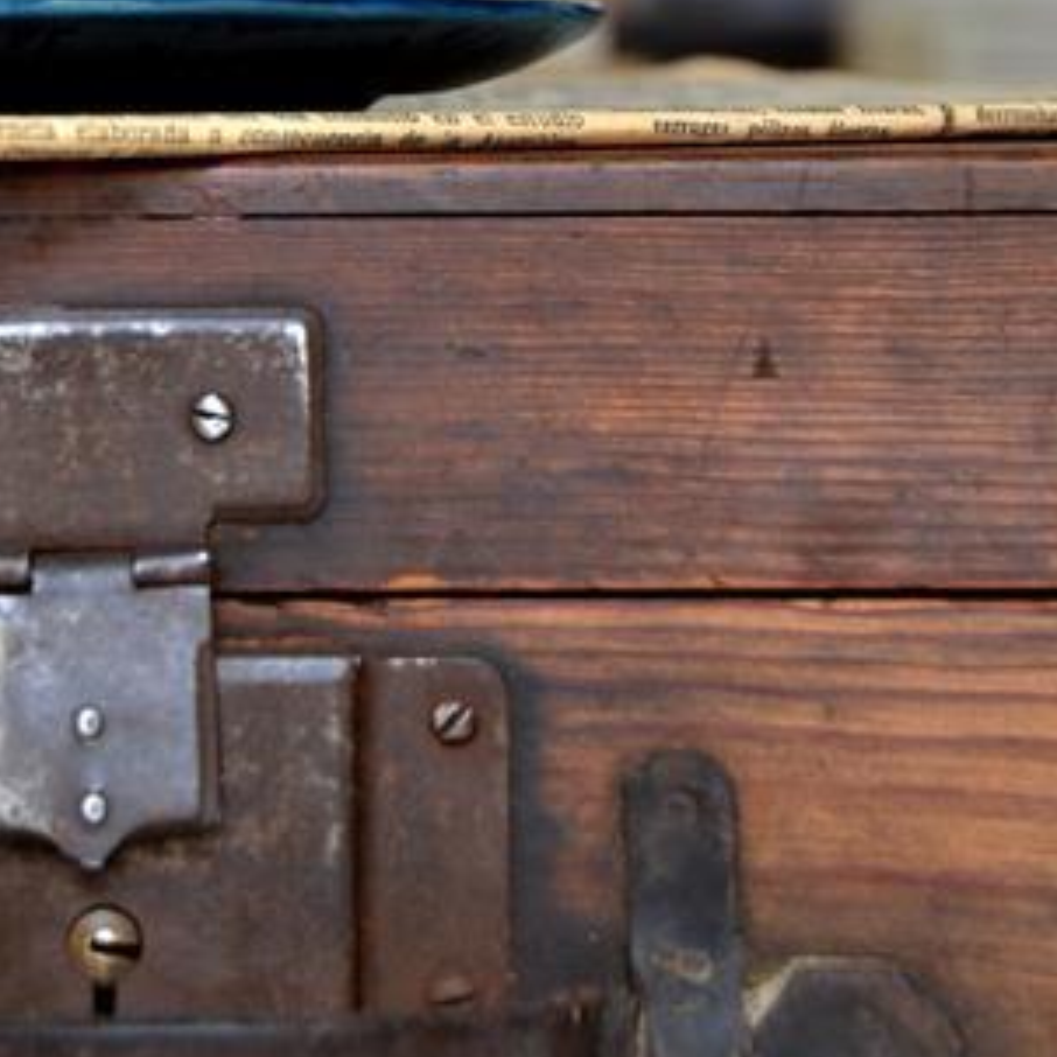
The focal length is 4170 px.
Q1. I want to know how far the keyhole is from the camera. Use meters. Answer in a sentence.
A1. It's about 0.466 meters away.

Q2. What would a ruler say the keyhole is, lengthwise? Use meters. Tell me briefly.
A2. around 0.012 meters

Q3. In the real world, how wide is the keyhole? Use meters. Answer in a sentence.
A3. That'd be about 0.008 meters.

